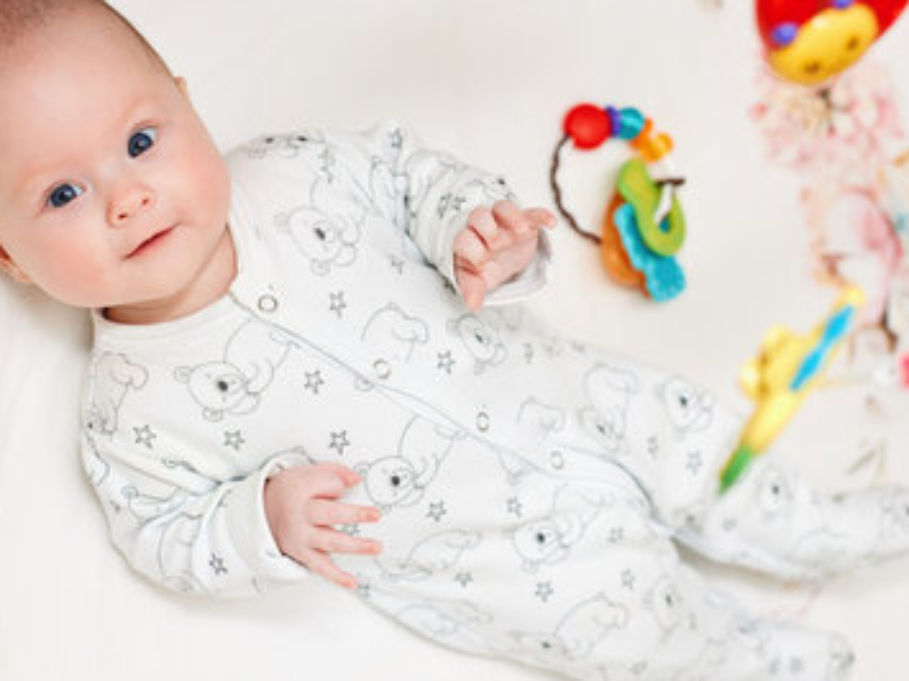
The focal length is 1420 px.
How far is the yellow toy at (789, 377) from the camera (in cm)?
73.5
